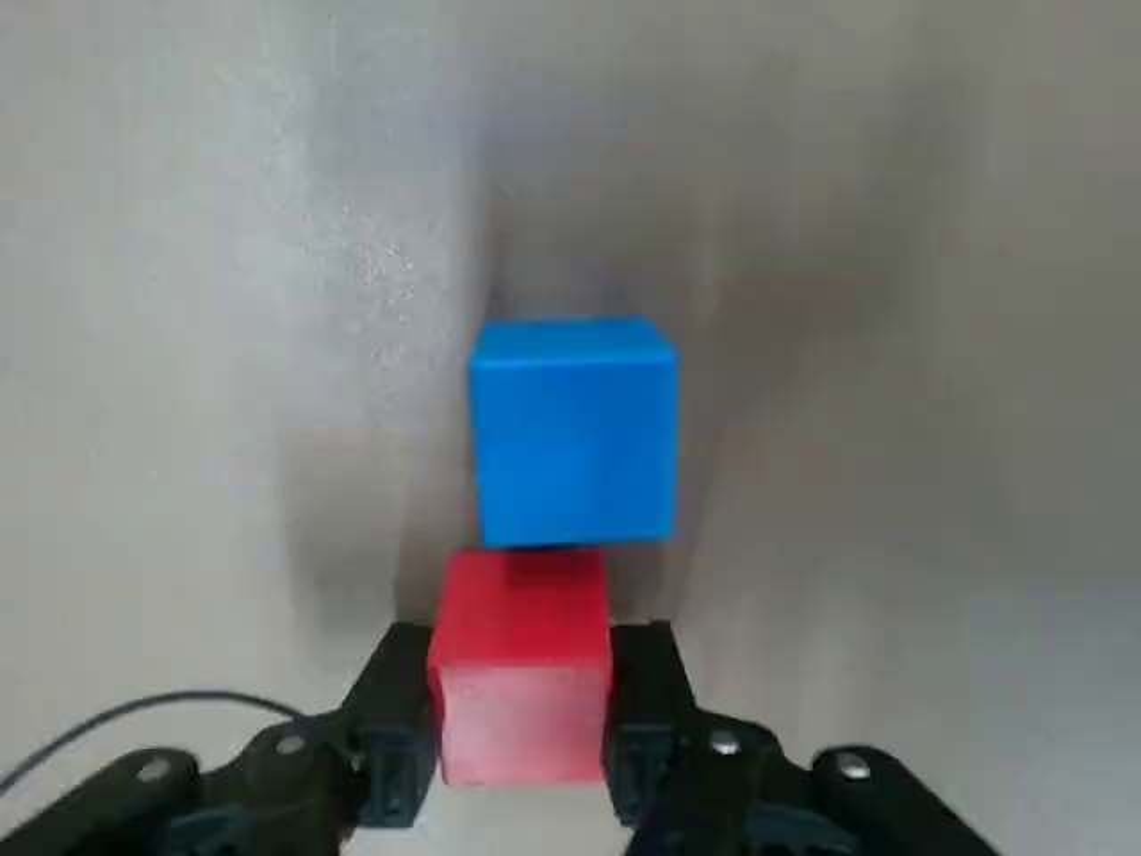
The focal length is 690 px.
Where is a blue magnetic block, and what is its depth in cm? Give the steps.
Position in the image: (573, 396)
Edge pixels: (474, 435), (677, 429)
Span in pixels = √((677 − 474)² + (435 − 429)²) = 203 px
Real span ≈ 3.5 cm
Depth = focal length × real span / span in pixels = 690 × 3.5 / 203 = 11.9 cm
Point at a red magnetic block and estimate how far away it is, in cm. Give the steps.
Position in the image: (521, 637)
Edge pixels: (428, 666), (610, 666)
Span in pixels = 610 − 428 = 182 px
Real span ≈ 3.2 cm
Depth = focal length × real span / span in pixels = 690 × 3.2 / 182 = 12.1 cm
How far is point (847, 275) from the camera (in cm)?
14.7
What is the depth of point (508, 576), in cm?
14.4
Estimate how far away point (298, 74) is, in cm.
12.9
